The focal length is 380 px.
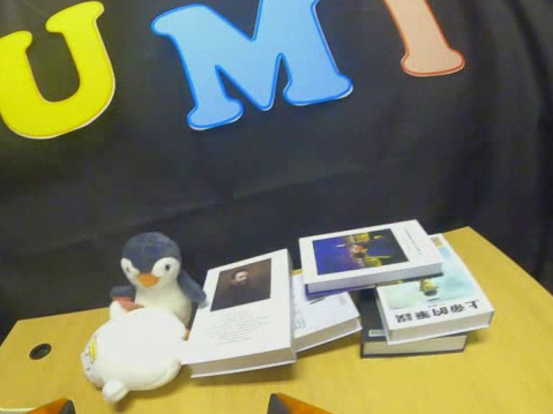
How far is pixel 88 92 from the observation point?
2.316 ft

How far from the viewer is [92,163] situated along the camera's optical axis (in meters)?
0.756

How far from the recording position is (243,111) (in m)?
0.769

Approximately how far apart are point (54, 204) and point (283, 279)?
55.6 cm

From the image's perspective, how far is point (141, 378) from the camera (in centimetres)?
47.6

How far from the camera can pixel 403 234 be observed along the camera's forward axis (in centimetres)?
70.2

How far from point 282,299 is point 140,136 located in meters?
0.483

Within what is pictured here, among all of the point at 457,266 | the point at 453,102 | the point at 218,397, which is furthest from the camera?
the point at 453,102

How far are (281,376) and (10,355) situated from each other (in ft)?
1.985

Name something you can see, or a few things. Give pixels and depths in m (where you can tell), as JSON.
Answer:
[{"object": "grey penguin plush", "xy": [155, 272], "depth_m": 0.580}, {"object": "white plush toy", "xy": [135, 351], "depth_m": 0.489}, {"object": "wooden table", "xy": [493, 406]}]

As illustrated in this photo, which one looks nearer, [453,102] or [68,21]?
[68,21]

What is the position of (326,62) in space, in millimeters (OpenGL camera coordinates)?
(122, 346, -747)

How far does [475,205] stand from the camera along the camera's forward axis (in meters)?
0.862

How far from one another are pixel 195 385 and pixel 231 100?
621 mm

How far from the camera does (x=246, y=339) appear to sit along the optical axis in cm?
50.7

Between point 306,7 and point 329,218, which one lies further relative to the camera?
point 329,218

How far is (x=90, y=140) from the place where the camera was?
0.739m

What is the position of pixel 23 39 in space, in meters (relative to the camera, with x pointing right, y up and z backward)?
(-0.515, 0.464, -0.635)
